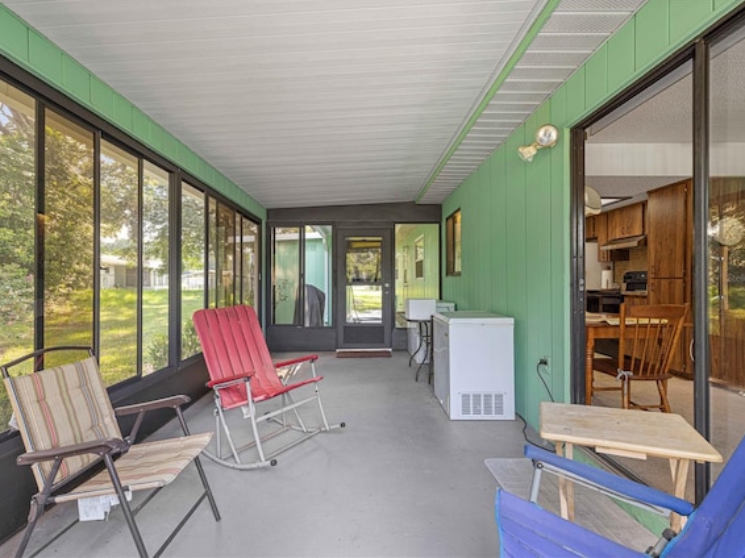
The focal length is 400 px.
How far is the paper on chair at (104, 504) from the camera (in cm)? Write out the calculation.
Edges: (77, 509), (131, 500)
Actual size ≈ 22.2 cm
Size in the image = √((131 − 77)² + (509 − 500)²) = 55 px
Depth = focal length × actual size ÷ size in the image = 400 × 22.2 ÷ 55 = 161.5 cm
